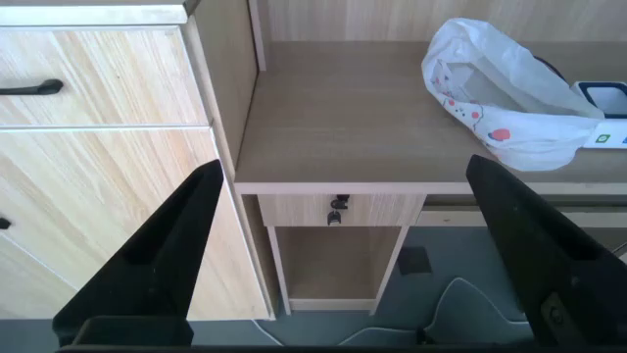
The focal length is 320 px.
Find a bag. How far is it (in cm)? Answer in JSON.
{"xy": [493, 86], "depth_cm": 62.8}
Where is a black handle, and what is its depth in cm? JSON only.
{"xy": [51, 86], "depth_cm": 34.8}
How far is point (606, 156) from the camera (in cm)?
53.7
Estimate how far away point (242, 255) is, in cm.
65.1
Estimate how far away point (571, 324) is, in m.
0.075
